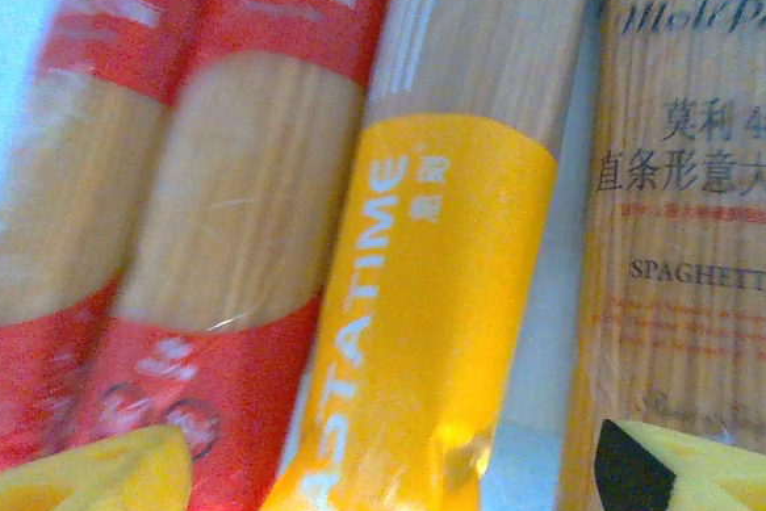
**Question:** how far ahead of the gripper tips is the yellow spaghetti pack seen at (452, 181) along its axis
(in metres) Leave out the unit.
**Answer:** 0.094

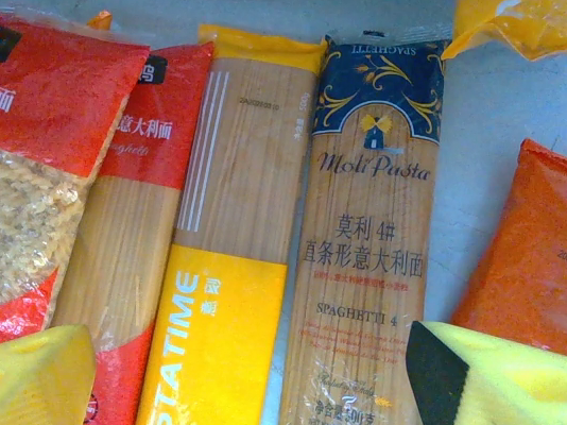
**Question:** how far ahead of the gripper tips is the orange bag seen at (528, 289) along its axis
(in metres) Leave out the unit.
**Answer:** 0.111

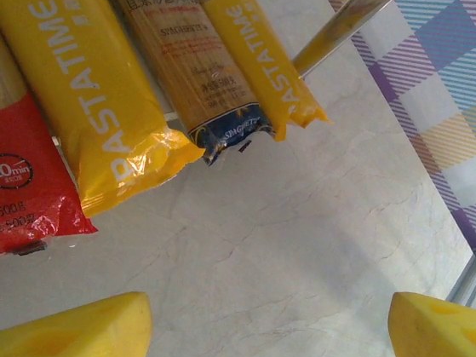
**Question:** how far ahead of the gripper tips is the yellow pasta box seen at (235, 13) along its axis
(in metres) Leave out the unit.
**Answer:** 0.295

